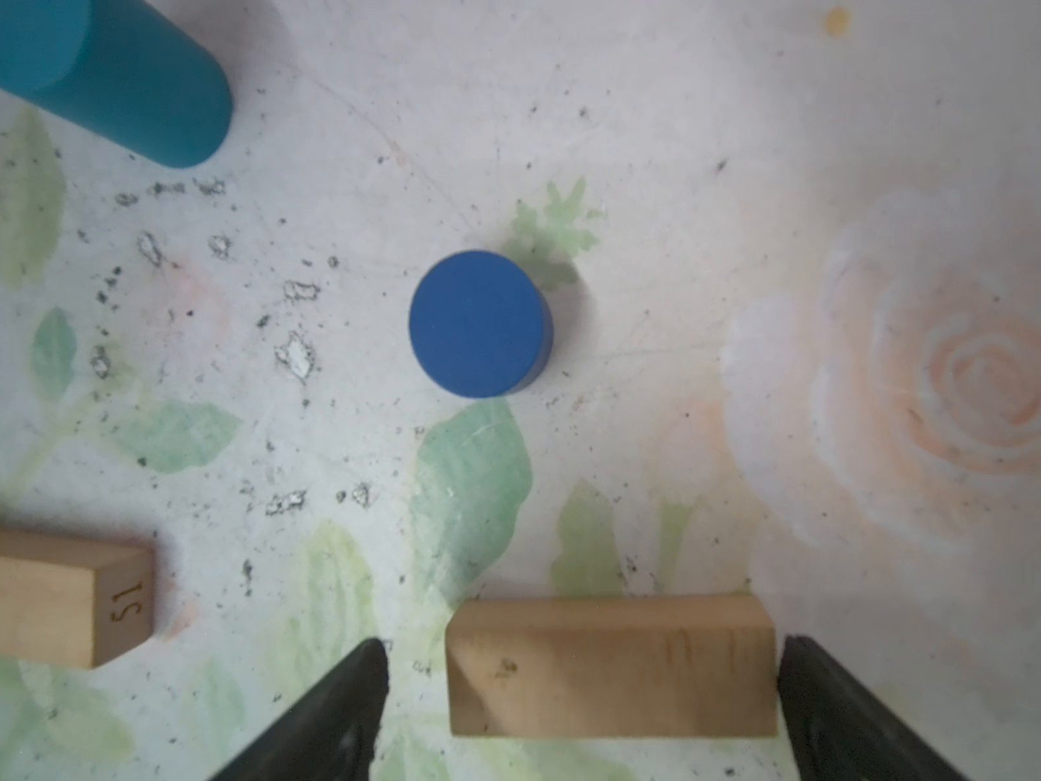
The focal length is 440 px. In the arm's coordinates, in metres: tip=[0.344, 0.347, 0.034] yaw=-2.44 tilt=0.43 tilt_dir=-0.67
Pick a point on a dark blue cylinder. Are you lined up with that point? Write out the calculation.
Dark blue cylinder: at (100, 60)
Spot straight below the gripper: (580, 661)
Error right in the picture ≈ -0.092 m
Error up in the picture ≈ 0.116 m
Picture right, in the arm's axes = (cos(yaw), sin(yaw)) = (cos(-2.44), sin(-2.44)) = (-0.764, -0.645)
Picture up, in the arm's axes = (-sin(yaw), cos(yaw)) = (0.645, -0.764)
Move = error right * picture right + error up * picture up = -0.092 * (-0.764, -0.645) + 0.116 * (0.645, -0.764) = (0.145, -0.029) m
New position = tip + move = (0.344, 0.347) + (0.145, -0.029) = (0.489, 0.318) m
Length of the move = sqrt(0.145^2 + (-0.029)^2) = 0.148 m
Lined up (within 0.02 m)? 0.148 >= 0.02, so no
